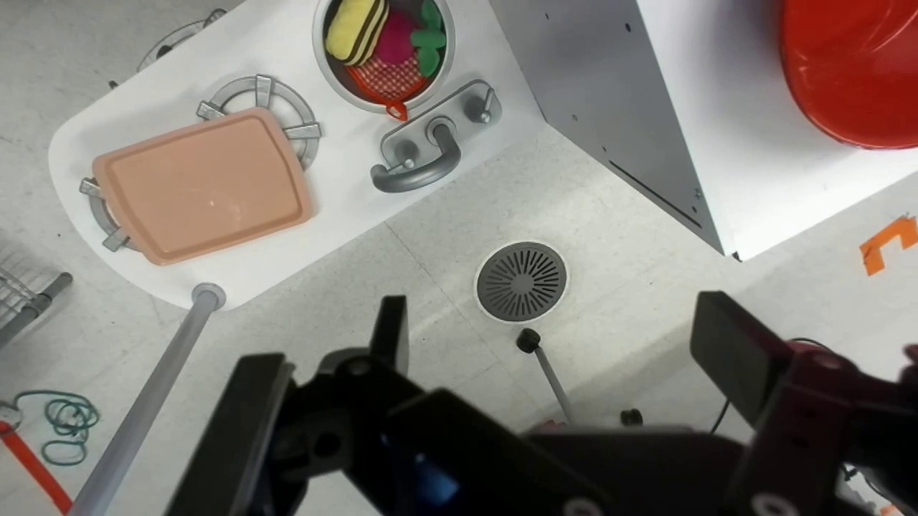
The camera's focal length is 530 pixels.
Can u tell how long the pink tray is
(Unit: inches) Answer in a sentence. The span of the pink tray along its longest direction is 9.1 inches.
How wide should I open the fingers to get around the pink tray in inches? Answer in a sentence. The pink tray measures 5.9 inches across.
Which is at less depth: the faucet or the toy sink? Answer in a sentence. Of the toy sink and the faucet, the one nearer the lens is the faucet.
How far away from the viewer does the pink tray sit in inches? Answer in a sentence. The camera's distance to the pink tray comes out to 24.8 inches.
